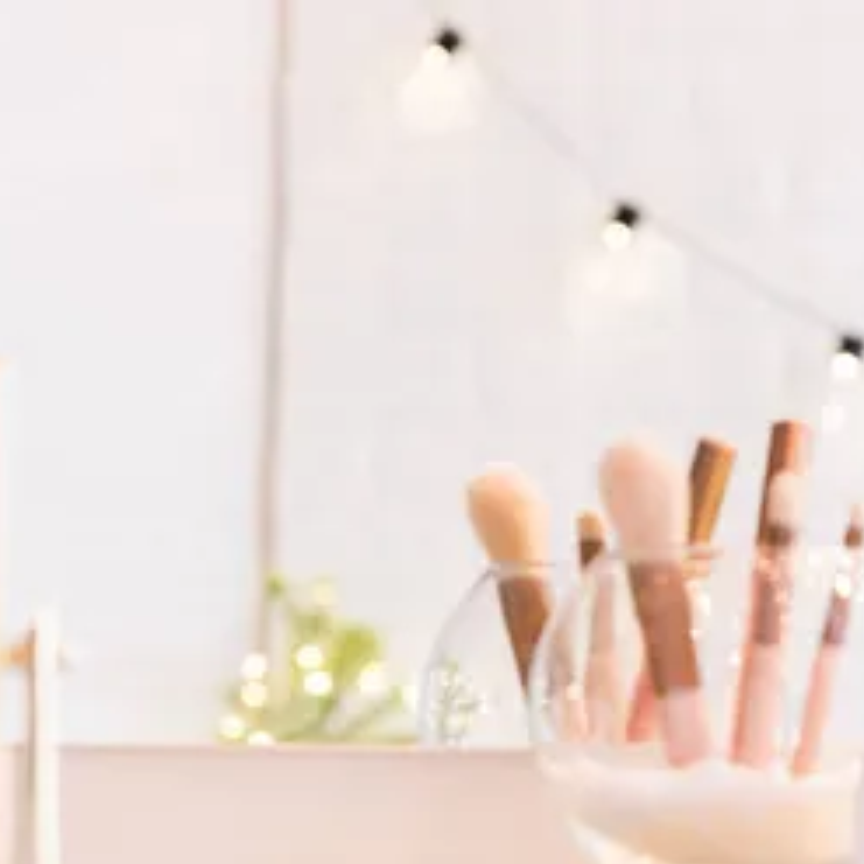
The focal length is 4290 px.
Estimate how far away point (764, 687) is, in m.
1.284
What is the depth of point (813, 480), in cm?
138.8
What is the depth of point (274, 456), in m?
1.381
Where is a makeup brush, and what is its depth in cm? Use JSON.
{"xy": [659, 585], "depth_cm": 128.8}
